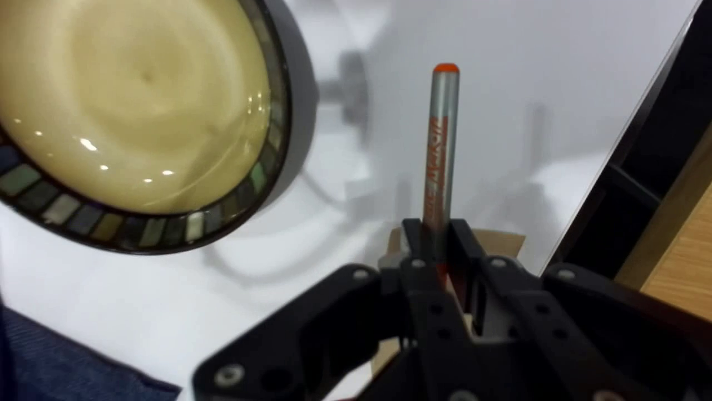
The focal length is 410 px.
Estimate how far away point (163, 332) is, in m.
0.367
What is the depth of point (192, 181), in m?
0.271
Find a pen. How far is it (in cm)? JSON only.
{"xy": [441, 156], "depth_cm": 15.8}
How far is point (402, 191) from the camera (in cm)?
30.3
